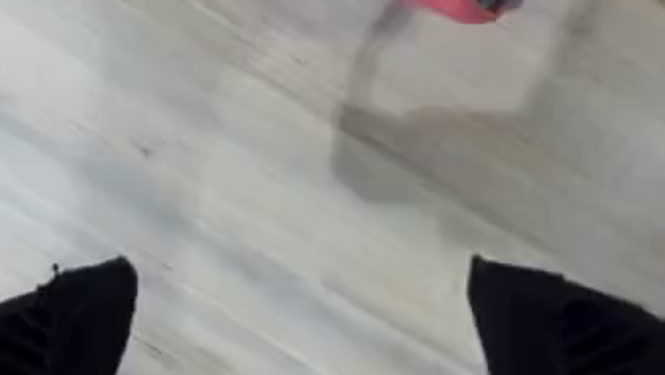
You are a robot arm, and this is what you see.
Does the camera see the spot at pixel column 646, row 218 from a shorter distance than the spot at pixel column 150, row 336? Yes or no?
Yes.
distance from the spot at pixel column 150, row 336 to the spot at pixel column 646, row 218 in m?
0.314 m.
Compute the depth of the spot at pixel column 628, row 278 in camera coordinates. Answer in m.
0.408 m.
i need the depth for the spot at pixel column 389, row 278
Answer in m.
0.436 m.
I'd like to know the distance between the spot at pixel column 389, row 278 and the spot at pixel column 397, row 70. Answer in m.
0.123 m.
Please determine how far apart the spot at pixel column 114, row 62 and the spot at pixel column 628, row 278 are. Answer in m.
0.317 m.
If I'm looking through this camera, how far away is the spot at pixel column 160, row 232 in m?
0.456 m.
How far into the scene is the spot at pixel column 397, row 70, counting from the camera in m?
0.399 m.
